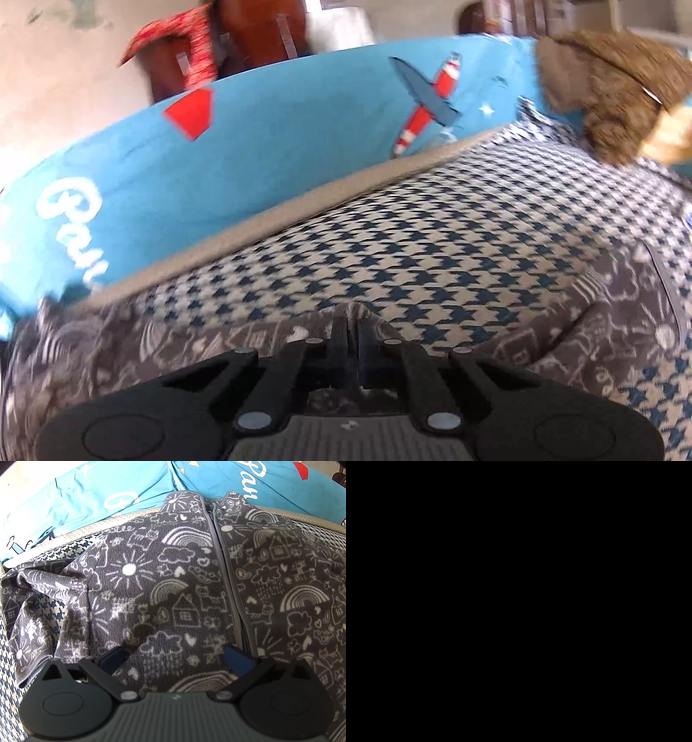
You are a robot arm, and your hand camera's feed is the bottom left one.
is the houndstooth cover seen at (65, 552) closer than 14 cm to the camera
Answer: no
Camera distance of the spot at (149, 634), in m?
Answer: 0.150 m
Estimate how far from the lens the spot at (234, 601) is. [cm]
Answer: 16.6 cm
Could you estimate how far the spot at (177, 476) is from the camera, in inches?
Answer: 9.4 in
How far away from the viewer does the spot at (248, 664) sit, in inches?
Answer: 3.7 in
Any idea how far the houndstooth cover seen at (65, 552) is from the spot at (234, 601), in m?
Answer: 0.326 m
